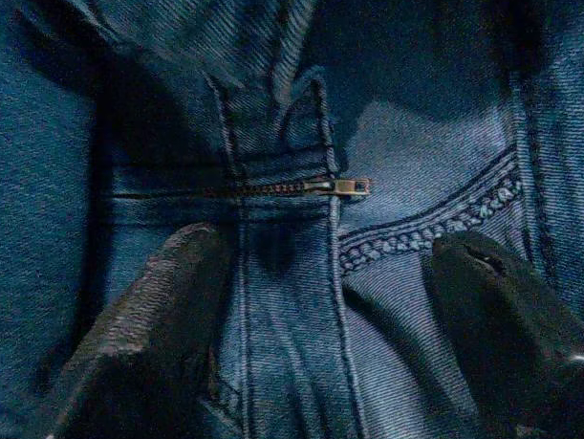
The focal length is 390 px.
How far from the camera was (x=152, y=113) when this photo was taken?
106 millimetres

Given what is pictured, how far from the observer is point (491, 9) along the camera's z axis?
10.0 centimetres

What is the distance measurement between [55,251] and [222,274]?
0.132ft

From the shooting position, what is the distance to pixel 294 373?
0.100 meters

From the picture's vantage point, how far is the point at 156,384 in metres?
0.061

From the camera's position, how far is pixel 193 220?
11.0 centimetres

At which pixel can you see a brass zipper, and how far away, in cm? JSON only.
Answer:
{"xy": [305, 187], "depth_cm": 10.5}

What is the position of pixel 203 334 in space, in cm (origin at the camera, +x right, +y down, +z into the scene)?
(-1.8, 2.3, 8.0)

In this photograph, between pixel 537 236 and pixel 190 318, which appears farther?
pixel 537 236

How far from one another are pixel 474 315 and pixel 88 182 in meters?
0.101

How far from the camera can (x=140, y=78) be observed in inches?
4.06

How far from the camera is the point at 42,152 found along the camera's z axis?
0.290 feet

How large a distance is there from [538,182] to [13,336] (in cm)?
12.9

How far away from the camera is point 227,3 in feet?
0.197

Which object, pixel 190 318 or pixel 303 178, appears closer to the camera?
pixel 190 318

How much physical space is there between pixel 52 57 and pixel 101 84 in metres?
0.016

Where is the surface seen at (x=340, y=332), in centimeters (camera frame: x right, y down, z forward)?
(1.3, 2.9, 10.1)
